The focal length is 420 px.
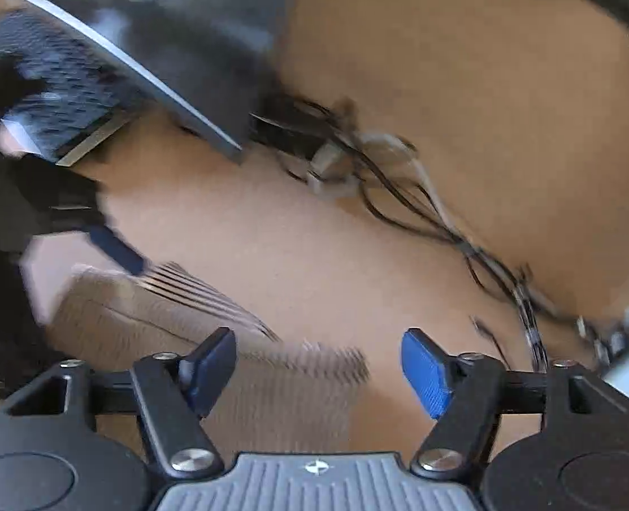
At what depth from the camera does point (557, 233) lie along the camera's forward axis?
1.283 ft

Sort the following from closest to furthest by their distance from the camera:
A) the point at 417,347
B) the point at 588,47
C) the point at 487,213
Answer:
the point at 417,347
the point at 588,47
the point at 487,213

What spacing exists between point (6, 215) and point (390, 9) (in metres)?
0.40

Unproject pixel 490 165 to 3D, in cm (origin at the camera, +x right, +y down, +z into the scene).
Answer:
(18.3, -9.3, 40.6)

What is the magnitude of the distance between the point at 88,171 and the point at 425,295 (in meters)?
0.36

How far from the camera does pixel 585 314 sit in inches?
15.61

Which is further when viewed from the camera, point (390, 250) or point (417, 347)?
point (390, 250)

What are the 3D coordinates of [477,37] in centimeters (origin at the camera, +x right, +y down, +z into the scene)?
(15.9, -21.1, 35.1)

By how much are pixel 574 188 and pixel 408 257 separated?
188mm

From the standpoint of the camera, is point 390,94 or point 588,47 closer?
point 588,47

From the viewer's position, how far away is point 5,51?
0.43 metres

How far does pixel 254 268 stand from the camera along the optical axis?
0.37 metres

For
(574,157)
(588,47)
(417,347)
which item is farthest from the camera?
(574,157)

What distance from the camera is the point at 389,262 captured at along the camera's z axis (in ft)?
1.37

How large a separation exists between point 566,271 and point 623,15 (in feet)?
0.89

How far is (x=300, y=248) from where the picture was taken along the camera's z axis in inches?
15.74

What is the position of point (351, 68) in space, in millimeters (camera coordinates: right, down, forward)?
(42, -214, 451)

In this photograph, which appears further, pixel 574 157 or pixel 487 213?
pixel 487 213

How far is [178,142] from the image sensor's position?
0.45 m

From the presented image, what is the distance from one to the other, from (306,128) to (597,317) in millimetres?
398

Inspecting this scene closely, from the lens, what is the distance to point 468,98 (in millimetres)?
388

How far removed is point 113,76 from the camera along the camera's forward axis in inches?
16.14

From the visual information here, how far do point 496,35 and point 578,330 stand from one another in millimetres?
317
